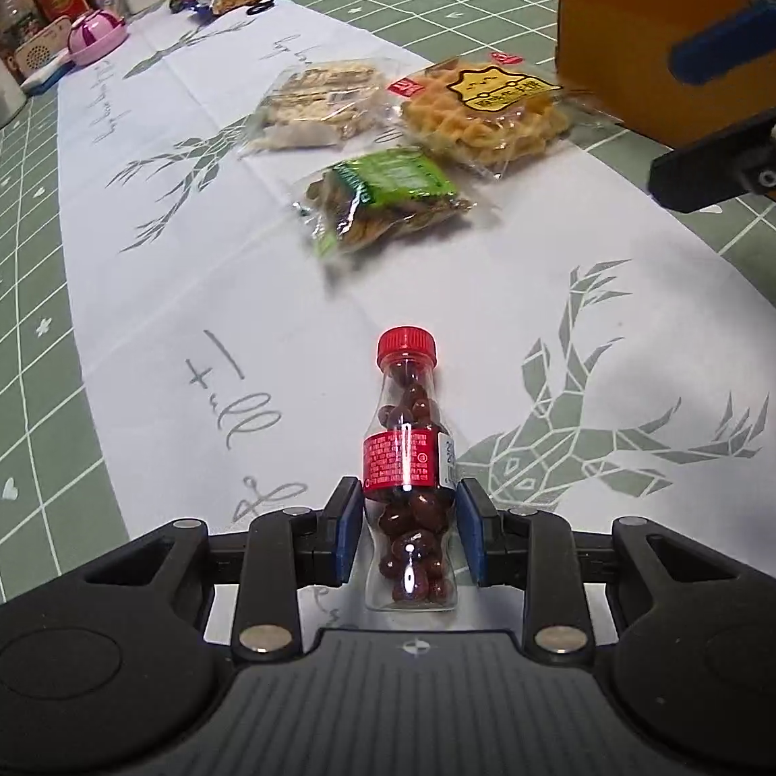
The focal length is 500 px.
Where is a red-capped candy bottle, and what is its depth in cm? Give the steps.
Position in the image: (410, 474)
Edge pixels: (363, 468), (454, 468)
Span in the image = 454 - 363 = 91 px
Physical span: about 2.7 cm
Distance from the camera = focal length * physical span / span in the image = 500 * 2.7 / 91 = 14.8 cm
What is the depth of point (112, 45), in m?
0.489
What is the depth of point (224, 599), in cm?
16.7
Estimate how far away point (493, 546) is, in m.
0.106
